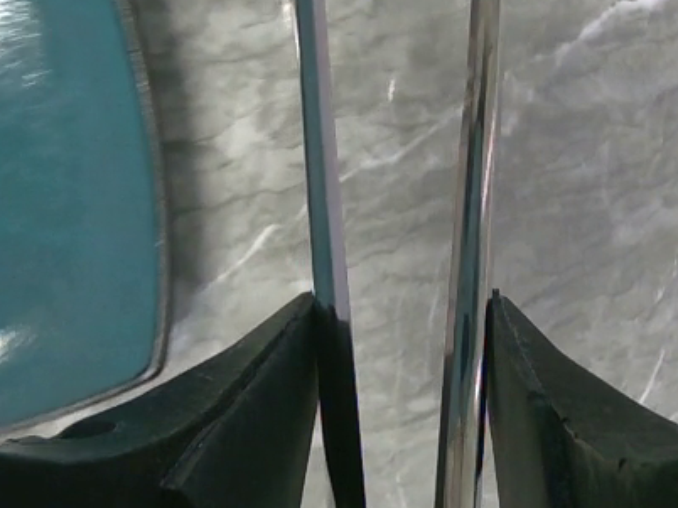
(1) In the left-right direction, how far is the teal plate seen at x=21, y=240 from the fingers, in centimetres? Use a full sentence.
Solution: The left/right gap between the gripper fingers and the teal plate seen at x=21, y=240 measures 10.3 centimetres to the left.
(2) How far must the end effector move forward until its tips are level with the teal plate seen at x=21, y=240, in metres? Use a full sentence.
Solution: Along the tool axis, the teal plate seen at x=21, y=240 sits beyond the tool tip by 0.028 metres.
